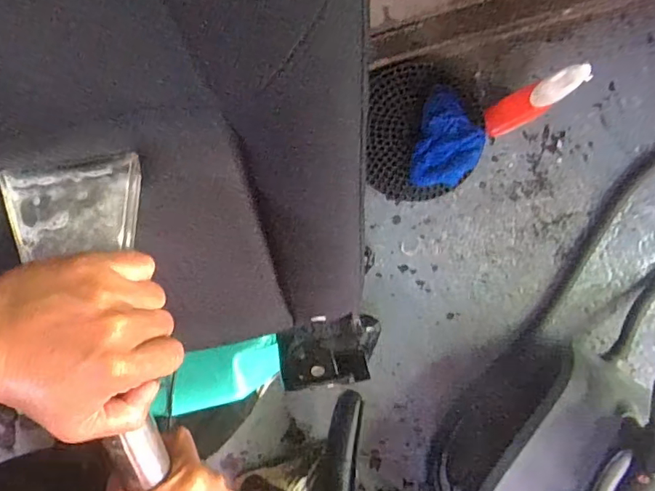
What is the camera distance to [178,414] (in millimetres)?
678

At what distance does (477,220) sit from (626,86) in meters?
0.374

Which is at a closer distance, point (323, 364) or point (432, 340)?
point (323, 364)

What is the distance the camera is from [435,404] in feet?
3.585

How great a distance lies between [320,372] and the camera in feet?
2.173

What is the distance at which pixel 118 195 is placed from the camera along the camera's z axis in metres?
0.333

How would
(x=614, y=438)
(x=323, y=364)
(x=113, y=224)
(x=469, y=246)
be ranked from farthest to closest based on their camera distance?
(x=469, y=246), (x=614, y=438), (x=323, y=364), (x=113, y=224)

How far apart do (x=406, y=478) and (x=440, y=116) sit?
0.776 meters

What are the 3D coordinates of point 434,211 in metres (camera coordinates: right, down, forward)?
(0.218, -0.069, 1.044)

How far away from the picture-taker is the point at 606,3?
944 millimetres

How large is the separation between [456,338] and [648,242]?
0.414 metres

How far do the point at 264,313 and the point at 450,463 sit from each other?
627 mm

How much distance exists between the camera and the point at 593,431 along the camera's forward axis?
33.23 inches

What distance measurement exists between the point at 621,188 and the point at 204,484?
95.3 cm

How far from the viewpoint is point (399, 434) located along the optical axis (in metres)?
1.134

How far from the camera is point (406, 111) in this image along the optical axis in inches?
38.94

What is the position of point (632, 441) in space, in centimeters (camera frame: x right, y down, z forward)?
(46.4, 29.9, 78.8)

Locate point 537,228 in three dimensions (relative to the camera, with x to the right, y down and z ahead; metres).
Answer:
(0.423, -0.034, 1.035)

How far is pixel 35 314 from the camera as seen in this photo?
0.281m

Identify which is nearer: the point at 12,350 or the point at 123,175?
the point at 12,350

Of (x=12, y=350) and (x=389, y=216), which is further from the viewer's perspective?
(x=389, y=216)

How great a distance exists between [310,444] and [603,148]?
85.3cm

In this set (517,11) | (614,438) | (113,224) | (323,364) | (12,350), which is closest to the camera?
(12,350)
